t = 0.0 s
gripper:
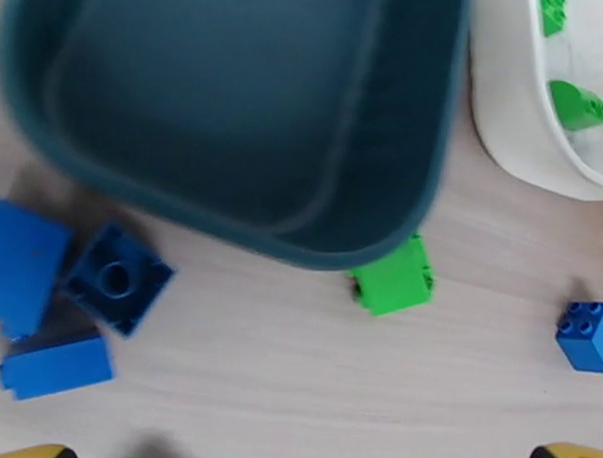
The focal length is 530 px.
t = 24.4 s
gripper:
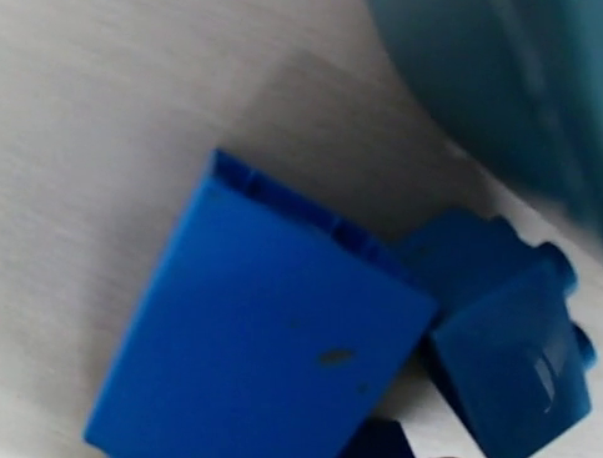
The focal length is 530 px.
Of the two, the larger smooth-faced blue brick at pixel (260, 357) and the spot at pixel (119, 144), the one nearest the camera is the larger smooth-faced blue brick at pixel (260, 357).
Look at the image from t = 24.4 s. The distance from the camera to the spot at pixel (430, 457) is 4.2 inches.
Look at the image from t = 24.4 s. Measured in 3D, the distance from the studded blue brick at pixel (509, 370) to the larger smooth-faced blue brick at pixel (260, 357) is 1.4 inches.
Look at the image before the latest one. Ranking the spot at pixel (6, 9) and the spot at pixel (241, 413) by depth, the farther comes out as the spot at pixel (241, 413).
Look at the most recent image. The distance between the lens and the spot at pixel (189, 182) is 3.3 inches.
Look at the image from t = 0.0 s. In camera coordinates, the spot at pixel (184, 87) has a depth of 8.5 inches.
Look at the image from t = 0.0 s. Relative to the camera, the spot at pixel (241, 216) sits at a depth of 8.8 inches.
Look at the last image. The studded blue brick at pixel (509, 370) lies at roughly 2.7 inches from the camera.
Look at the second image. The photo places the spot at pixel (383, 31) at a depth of 3.1 inches.
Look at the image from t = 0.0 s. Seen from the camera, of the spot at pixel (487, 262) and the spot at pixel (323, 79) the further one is the spot at pixel (487, 262).
